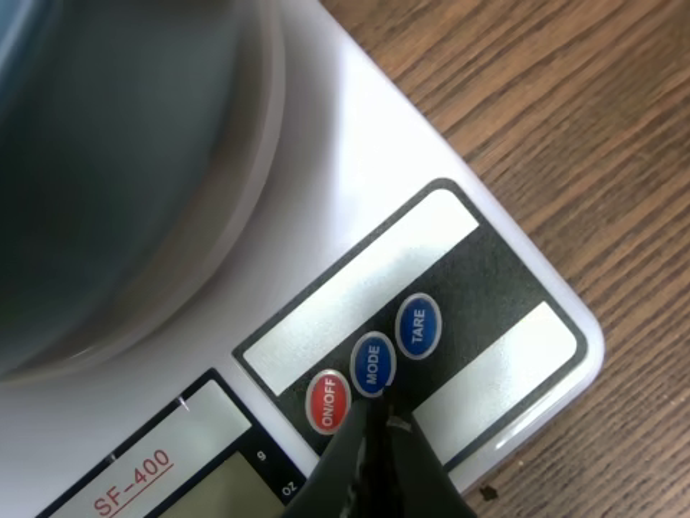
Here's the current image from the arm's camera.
Question: Looking at this photo, what's the depth of the scale at <400, 144>? [centimeters]
Answer: 11.4

Question: Looking at this photo, what's the depth of pixel <20, 383>? [centimeters]
Answer: 12.5

Question: Looking at this photo, what's the depth of pixel <502, 56>? [centimeters]
Answer: 13.4

Question: Looking at this photo, what's the depth of pixel <207, 465>? [centimeters]
Answer: 11.7

Question: Looking at this photo, what's the depth of pixel <526, 264>? [centimeters]
Answer: 10.9

